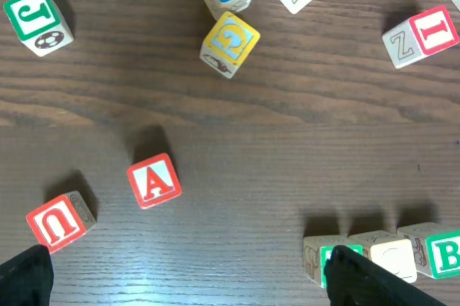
Would a robot be mistaken if it reported that the cube at (x=231, y=39) appears right of the block at (x=32, y=11) in the camera image? Answer: no
If the block at (x=32, y=11) and the cube at (x=231, y=39) swapped places, on which side of the cube at (x=231, y=39) would the block at (x=32, y=11) then be in the image, left or right? Answer: right
